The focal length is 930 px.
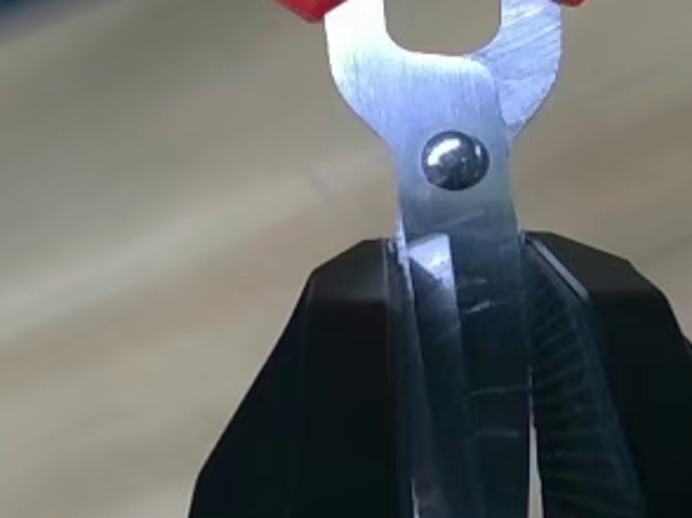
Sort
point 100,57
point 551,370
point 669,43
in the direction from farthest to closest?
point 100,57
point 669,43
point 551,370

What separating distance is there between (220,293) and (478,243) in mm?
131

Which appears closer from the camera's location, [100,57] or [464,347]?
[464,347]

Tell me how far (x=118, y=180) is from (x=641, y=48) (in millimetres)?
134

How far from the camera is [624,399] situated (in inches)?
2.72

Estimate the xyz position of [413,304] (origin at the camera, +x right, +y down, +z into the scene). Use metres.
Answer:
(0.007, 0.004, 0.093)

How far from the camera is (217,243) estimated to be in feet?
0.73

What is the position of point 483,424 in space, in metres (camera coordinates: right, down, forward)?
(0.014, 0.016, 0.093)

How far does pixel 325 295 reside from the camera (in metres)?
0.08

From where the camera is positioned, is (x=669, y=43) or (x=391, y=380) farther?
(x=669, y=43)

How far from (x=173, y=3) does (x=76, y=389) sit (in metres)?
0.11

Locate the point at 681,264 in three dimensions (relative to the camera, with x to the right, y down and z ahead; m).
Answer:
(0.069, 0.001, 0.190)

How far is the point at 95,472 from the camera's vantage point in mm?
203

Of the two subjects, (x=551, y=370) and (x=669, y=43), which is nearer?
(x=551, y=370)

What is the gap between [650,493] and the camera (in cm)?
6.4

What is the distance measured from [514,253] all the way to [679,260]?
4.40 inches

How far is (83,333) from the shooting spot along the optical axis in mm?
220

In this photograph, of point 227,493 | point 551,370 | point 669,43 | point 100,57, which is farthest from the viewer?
point 100,57

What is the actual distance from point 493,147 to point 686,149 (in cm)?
12.6

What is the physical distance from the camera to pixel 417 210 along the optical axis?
94mm

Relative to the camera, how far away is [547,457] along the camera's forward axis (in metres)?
0.09

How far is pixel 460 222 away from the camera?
0.305 feet

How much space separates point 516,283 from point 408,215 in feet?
0.04
